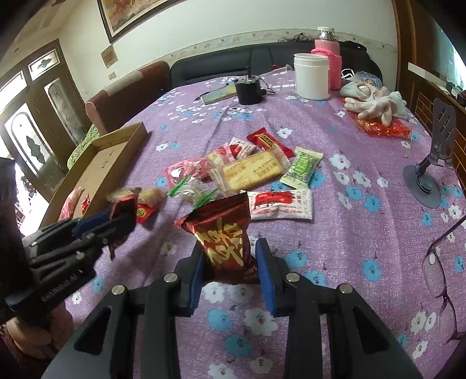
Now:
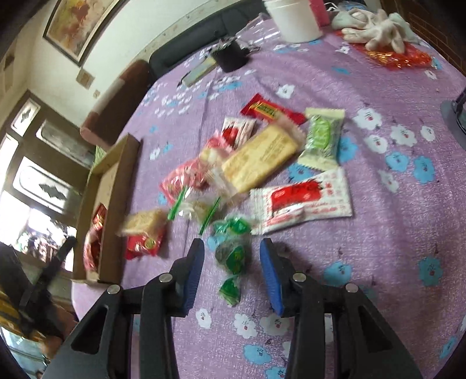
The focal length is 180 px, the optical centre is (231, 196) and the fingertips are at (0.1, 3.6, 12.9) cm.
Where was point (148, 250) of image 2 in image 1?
[136, 218]
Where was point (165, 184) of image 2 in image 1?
[170, 170]
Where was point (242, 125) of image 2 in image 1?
[245, 146]
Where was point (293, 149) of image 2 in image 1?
[279, 171]
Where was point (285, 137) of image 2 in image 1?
[275, 162]
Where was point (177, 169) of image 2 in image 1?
[185, 161]
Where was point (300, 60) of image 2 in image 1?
[304, 112]
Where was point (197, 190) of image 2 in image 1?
[199, 180]
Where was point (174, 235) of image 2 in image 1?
[165, 211]
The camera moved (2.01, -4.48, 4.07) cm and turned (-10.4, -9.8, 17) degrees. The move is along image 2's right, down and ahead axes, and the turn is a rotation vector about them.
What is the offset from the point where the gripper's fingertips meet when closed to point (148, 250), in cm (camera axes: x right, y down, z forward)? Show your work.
Same point in image 1: (136, 218)
Lens distortion: significant, but it mostly cancels in the depth
Without the rotation = (136, 218) rotated by (10.4, 9.8, -17) degrees = (178, 205)
Disparity in y = 205 - 250 = -45 px
Pixels from centre = 205 - 196 = 9 px
Depth = (focal length × move down - pixels from centre × move ahead) / disparity = (180 × (-4.48) - 9 × 4.07) / (-45) = (-806.4 - 36.63) / (-45) = -843.03 / (-45) = 18.7 cm
Right of the camera ≈ -9.7 cm
Down from the camera ≈ 6.4 cm
From the fingertips = (right, down, depth) - fingertips = (-9.7, 6.4, 18.7) - (0.1, 3.6, 12.9) = (-9.8, 2.8, 5.8) cm
If I closed now, would that point be between the fingertips? no
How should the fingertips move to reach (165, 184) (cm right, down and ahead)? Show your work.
Same point in image 1: (170, 170)
Lens distortion: small
Without the rotation = (170, 170) rotated by (10.4, 9.8, -17) degrees = (191, 152)
Disparity in y = 152 - 184 = -32 px
Pixels from centre = 152 - 196 = -44 px
Depth = (focal length × move down - pixels from centre × move ahead) / disparity = (180 × (-4.48) - (-44) × 4.07) / (-32) = (-806.4 - (-179.08)) / (-32) = -627.32 / (-32) = 19.6 cm
Right of the camera ≈ -7.6 cm
Down from the camera ≈ -1.3 cm
From the fingertips = (right, down, depth) - fingertips = (-7.6, -1.3, 19.6) - (0.1, 3.6, 12.9) = (-7.7, -4.9, 6.7) cm
If I closed now, would that point be between the fingertips? no
